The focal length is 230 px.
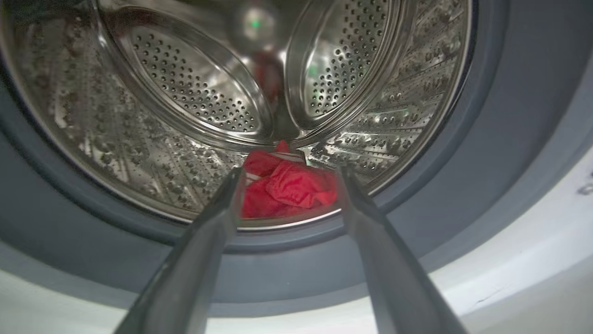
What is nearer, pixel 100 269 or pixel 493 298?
pixel 100 269

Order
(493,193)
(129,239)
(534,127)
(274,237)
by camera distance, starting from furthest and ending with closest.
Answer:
(274,237) → (129,239) → (493,193) → (534,127)

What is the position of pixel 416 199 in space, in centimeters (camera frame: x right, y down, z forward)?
(10.9, 3.0, 20.8)

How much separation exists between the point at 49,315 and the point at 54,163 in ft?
0.466

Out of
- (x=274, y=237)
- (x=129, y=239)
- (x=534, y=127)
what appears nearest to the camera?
(x=534, y=127)

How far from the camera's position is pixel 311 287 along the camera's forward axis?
210 millimetres

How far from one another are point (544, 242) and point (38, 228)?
0.347 metres

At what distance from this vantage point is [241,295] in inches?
8.06

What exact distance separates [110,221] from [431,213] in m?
0.266

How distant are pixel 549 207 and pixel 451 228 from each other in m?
0.058

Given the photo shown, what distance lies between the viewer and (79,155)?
180 millimetres

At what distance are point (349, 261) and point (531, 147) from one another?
16.0 cm

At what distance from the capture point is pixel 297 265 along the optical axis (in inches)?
9.08

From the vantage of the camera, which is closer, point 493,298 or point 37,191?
point 37,191

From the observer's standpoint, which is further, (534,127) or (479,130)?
(479,130)

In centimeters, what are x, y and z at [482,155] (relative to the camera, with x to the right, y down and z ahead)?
(12.9, -0.8, 15.6)

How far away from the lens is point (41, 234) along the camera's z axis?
0.133 meters

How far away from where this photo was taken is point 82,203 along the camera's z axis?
6.69 inches

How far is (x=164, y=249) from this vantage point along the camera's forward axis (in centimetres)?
20.3

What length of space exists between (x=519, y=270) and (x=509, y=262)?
0.013 metres

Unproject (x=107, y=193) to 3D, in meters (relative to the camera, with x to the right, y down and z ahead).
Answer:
(-0.166, 0.024, 0.196)

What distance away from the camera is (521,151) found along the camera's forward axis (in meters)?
0.128

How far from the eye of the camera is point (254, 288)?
0.211 m
